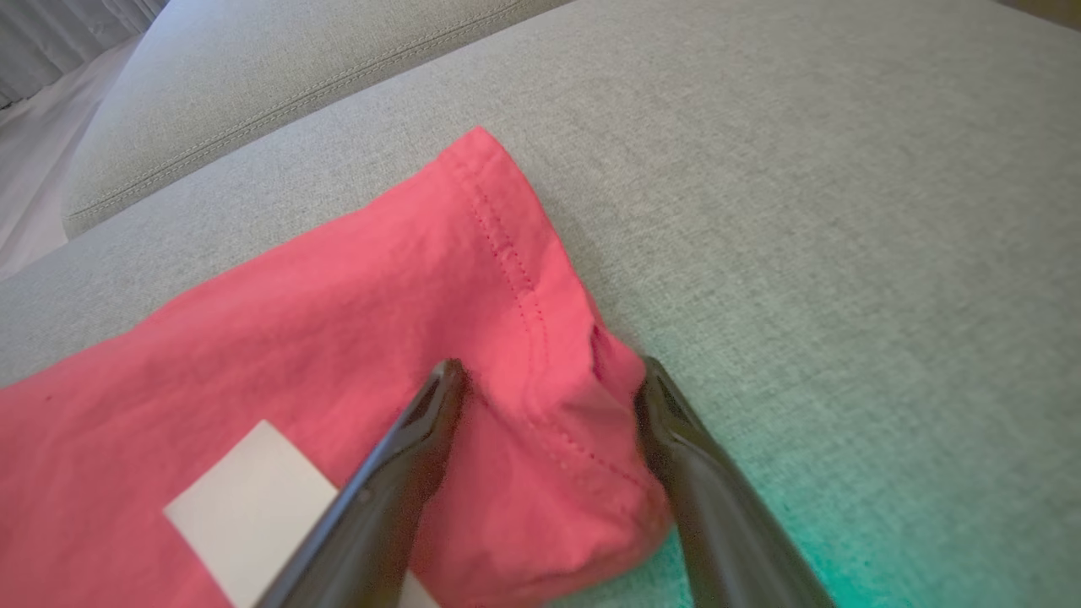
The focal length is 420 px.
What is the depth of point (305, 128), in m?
0.225
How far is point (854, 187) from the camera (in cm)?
11.6
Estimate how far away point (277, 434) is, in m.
0.097
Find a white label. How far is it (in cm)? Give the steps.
Pixel: (253, 497)
Opposite edges: (203, 562), (311, 464)
Apparent span = √((311 - 203)² + (562 - 464)²) = 146 px
Real span ≈ 2.9 cm
Distance = focal length · real span / apparent span = 420 · 2.9 / 146 = 8.3 cm
